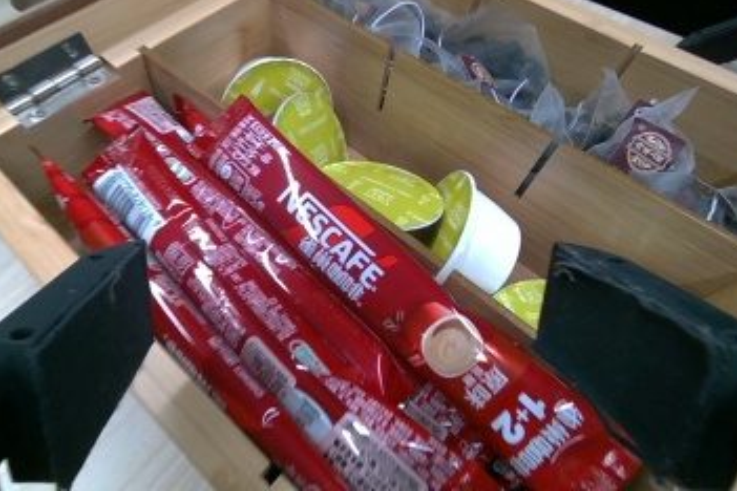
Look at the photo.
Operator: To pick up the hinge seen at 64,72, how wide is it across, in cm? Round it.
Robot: 2 cm or so.
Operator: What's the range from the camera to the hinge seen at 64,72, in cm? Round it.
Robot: About 17 cm from the camera.
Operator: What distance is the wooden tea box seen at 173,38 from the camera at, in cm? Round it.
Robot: Roughly 18 cm from the viewpoint.
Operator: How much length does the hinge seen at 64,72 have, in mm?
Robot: It comes to about 38 mm.
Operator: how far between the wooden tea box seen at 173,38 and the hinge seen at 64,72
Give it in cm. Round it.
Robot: Just about 4 cm.
